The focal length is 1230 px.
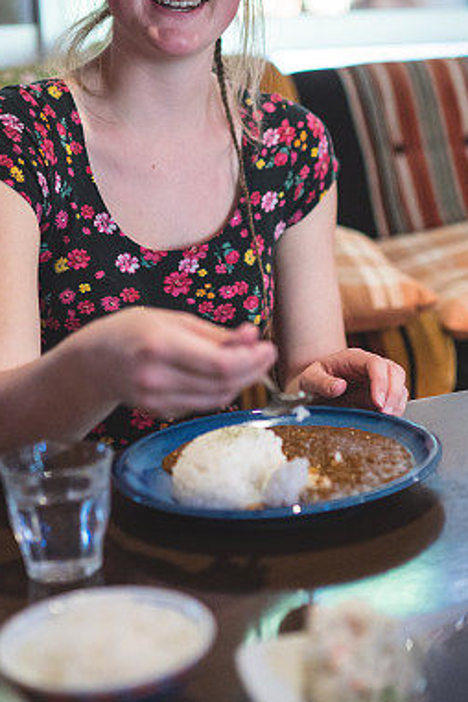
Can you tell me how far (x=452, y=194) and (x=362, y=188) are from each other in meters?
0.25

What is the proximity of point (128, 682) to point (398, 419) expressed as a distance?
57cm

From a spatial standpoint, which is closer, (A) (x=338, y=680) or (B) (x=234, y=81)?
(A) (x=338, y=680)

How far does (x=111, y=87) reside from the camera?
1.54 meters

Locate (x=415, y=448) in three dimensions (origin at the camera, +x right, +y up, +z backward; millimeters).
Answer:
(162, -87, -1101)

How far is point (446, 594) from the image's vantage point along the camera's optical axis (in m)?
0.85

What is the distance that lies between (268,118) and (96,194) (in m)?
0.30

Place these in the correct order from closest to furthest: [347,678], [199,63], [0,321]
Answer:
[347,678], [0,321], [199,63]

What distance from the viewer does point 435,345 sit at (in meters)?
2.41

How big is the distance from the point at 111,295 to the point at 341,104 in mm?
1744

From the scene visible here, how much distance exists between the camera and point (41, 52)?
132 inches

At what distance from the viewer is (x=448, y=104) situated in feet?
10.4

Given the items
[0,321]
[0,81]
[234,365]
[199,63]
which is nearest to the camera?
[234,365]

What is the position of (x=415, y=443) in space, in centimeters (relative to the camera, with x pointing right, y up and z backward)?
(16, -8, -111)

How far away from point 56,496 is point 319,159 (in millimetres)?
870

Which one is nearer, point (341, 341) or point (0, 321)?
point (0, 321)

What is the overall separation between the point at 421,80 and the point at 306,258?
1.68 metres

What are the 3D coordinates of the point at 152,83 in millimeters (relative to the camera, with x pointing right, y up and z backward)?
(-103, 333, -1521)

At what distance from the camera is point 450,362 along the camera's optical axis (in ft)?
7.90

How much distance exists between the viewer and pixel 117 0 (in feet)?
4.80

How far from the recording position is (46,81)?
1.51m

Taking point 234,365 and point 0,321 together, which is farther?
point 0,321

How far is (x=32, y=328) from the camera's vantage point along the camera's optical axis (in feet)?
4.17
